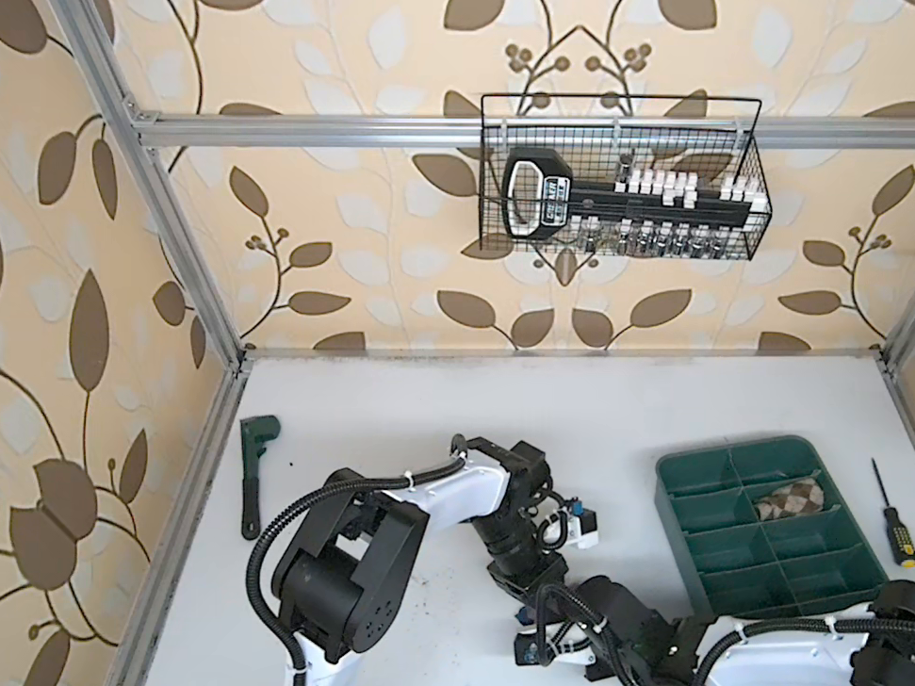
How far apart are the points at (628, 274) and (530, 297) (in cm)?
16.6
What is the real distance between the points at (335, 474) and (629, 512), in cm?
54.1
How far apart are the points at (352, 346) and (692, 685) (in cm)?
86.3
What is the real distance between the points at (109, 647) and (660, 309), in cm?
96.4
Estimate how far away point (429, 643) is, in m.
0.914
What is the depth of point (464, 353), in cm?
123.5
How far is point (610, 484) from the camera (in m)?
1.052
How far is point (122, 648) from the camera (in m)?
0.946
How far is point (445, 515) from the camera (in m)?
0.635
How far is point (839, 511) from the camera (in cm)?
93.9
